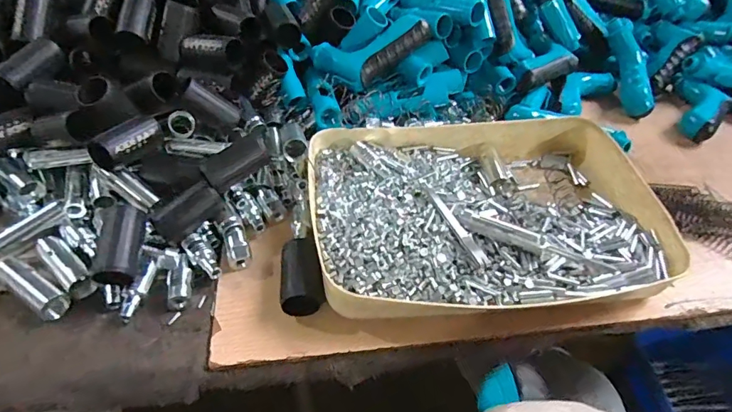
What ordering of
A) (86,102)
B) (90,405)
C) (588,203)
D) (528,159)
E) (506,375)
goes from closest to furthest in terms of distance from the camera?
(506,375), (90,405), (86,102), (588,203), (528,159)

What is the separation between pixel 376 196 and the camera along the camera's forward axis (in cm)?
46.9

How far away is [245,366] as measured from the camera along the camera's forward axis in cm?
36.5

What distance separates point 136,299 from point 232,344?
9.2 cm

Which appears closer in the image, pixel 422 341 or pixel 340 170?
pixel 422 341

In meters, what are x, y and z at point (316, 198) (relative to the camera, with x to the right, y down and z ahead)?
(-0.048, -0.007, 0.440)

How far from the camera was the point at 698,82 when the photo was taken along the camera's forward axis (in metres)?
0.639

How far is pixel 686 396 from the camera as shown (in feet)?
2.101

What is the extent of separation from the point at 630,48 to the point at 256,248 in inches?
23.00

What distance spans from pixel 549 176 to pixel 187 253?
1.289ft

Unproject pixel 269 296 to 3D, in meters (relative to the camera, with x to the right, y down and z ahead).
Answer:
(-0.085, 0.079, 0.402)

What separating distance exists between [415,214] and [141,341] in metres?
0.259

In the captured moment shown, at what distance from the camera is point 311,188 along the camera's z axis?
438mm

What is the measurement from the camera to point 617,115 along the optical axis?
2.054 ft

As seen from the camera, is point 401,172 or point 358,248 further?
point 401,172

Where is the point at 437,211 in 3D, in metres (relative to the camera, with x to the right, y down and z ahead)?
(0.069, 0.005, 0.433)

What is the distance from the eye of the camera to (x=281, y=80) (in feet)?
1.700

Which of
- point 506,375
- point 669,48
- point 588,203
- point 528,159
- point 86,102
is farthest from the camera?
point 669,48

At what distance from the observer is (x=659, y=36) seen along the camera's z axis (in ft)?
2.266

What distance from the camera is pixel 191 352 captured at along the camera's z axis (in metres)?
0.367

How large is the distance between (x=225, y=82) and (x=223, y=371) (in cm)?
28.5

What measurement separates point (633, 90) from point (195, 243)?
1.956 feet
